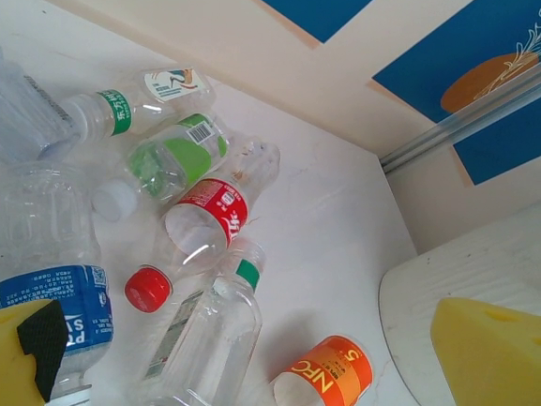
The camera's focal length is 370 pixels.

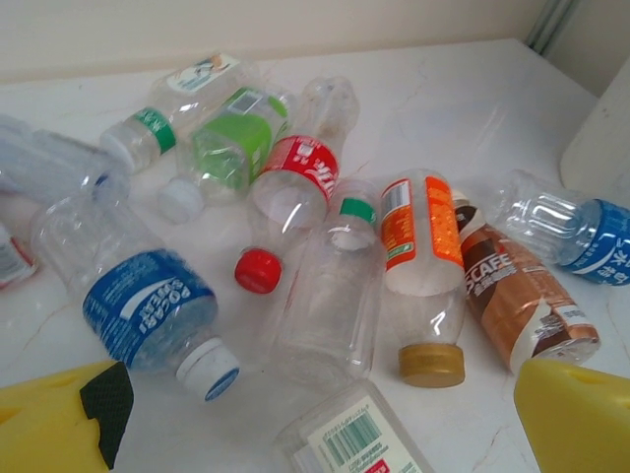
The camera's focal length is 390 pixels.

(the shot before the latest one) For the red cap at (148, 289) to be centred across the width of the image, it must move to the right.
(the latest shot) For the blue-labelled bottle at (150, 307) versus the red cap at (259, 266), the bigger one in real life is the blue-labelled bottle.
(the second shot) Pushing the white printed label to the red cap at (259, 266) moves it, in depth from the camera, farther
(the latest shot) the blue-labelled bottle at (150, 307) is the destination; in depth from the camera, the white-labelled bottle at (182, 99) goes closer
